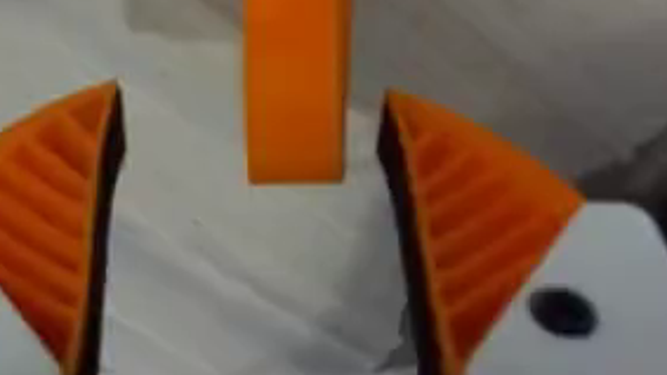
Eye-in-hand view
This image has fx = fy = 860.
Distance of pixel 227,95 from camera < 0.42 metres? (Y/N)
Y.

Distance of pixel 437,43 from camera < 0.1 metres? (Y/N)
N.

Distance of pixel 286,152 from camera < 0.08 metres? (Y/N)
N.

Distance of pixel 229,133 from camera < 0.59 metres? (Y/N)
Y.

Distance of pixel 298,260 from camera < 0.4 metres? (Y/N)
Y.

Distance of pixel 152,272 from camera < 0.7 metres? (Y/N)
Y.

